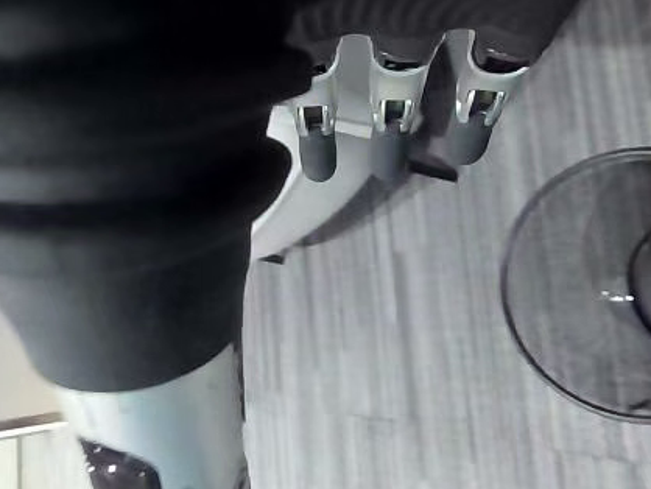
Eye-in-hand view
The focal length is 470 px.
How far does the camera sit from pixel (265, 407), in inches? It's 54.5 inches away.
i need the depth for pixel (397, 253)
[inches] Roughly 37.5 inches.
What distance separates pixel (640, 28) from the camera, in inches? Looks like 24.1 inches.
